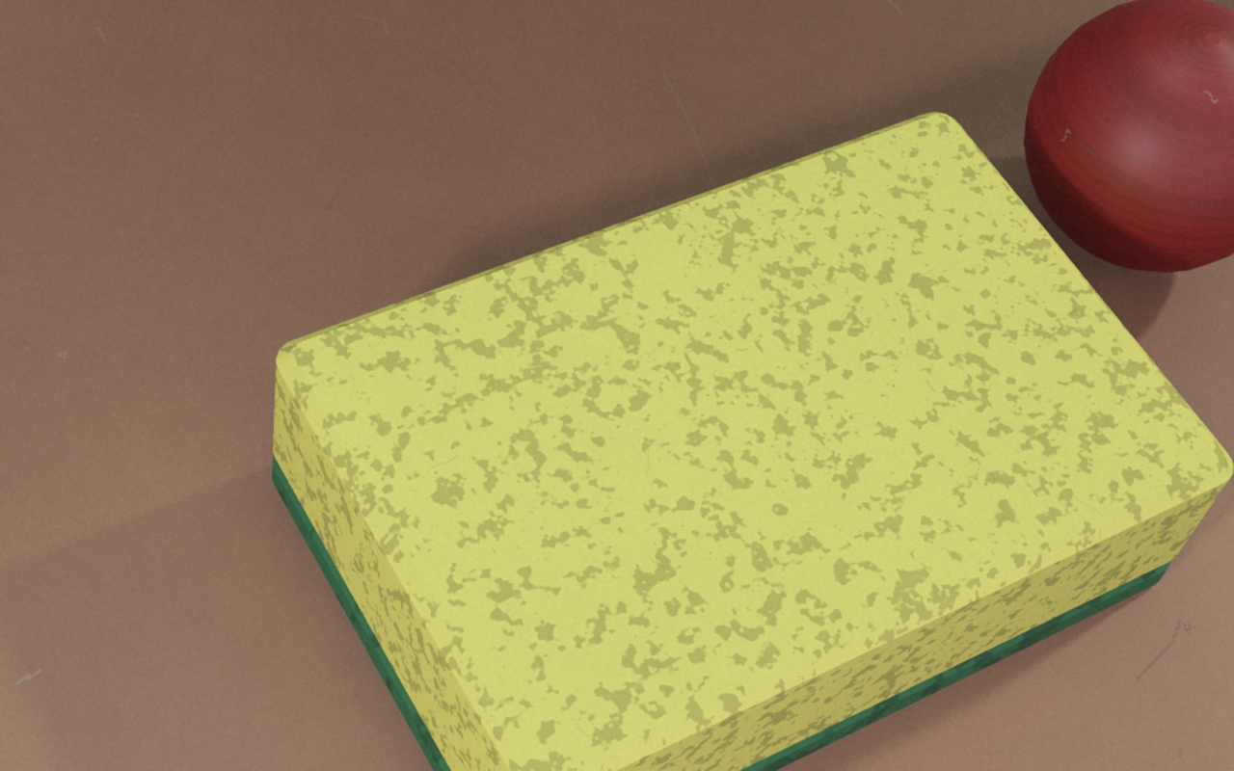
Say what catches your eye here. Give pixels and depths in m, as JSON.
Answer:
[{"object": "sponge", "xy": [737, 467], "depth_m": 0.282}]

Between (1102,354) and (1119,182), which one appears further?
(1119,182)

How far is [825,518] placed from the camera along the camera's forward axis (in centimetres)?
28.0

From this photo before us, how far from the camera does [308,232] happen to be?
0.33 meters

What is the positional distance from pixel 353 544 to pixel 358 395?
0.75 inches

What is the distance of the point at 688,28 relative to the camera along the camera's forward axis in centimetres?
37.1

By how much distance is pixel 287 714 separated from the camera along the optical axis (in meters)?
0.29

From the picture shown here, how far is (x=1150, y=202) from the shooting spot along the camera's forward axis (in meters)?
0.33

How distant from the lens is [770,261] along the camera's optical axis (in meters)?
0.30

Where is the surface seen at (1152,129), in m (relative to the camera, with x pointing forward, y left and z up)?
(0.322, -0.079, 0.038)

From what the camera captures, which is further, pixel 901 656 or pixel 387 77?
pixel 387 77

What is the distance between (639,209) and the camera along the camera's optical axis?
13.62 inches

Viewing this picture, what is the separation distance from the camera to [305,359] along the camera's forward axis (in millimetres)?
282

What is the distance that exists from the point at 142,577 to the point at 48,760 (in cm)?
2.9

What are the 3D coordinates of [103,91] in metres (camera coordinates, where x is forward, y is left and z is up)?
(0.344, 0.081, 0.046)

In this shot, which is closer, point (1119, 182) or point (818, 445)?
point (818, 445)

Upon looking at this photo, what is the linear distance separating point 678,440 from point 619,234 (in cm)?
3.4
